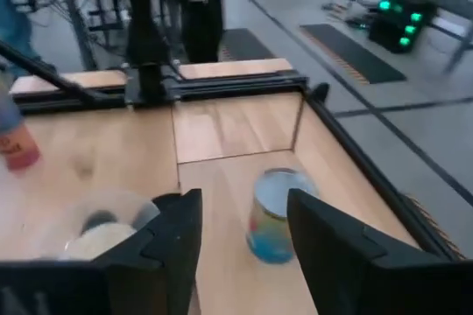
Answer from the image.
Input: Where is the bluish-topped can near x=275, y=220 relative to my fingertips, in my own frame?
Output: 4.6 cm right; 11.0 cm down; 15.9 cm forward
